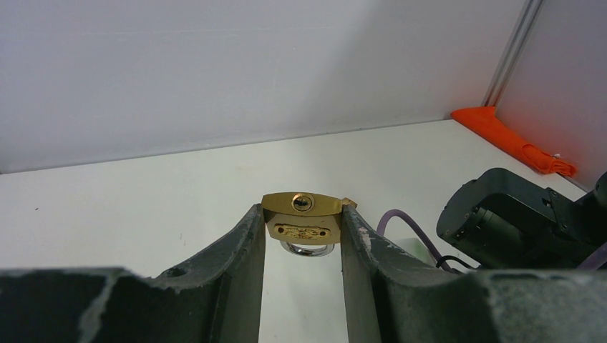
> Tell me the distance between the camera and the spot at (214,28).
Approx. 568 mm
> The spot at (535,131) farther than the spot at (59,204) by?
Approx. 263 mm
> How far from the camera would you say the spot at (376,40) is?
Approx. 681 mm
> I want to know how far the spot at (454,27) is from the camera.
Approx. 722 mm
> Of the spot at (318,94) and the spot at (263,189), which sits deeper in the scene?
The spot at (318,94)
